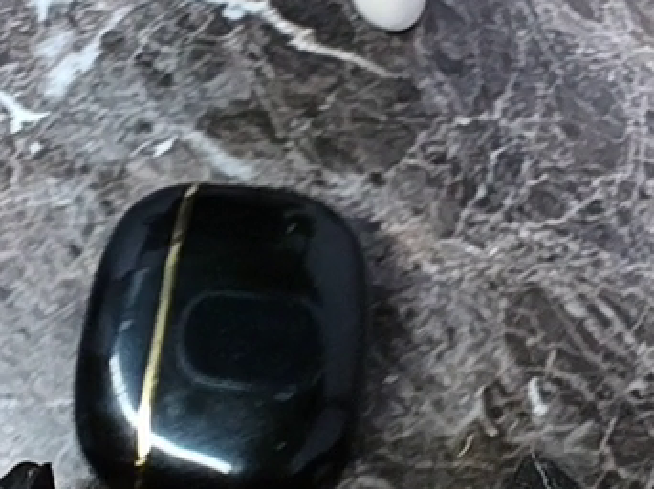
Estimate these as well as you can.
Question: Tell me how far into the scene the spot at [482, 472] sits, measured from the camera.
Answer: It's about 11 cm away.

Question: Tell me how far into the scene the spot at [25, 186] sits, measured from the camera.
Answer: It's about 12 cm away.

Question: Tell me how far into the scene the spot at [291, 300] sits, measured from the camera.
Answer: It's about 9 cm away.

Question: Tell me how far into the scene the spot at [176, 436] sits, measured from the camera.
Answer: It's about 9 cm away.

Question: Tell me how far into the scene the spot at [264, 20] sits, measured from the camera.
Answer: It's about 14 cm away.

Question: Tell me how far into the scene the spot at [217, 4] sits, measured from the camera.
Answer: It's about 14 cm away.

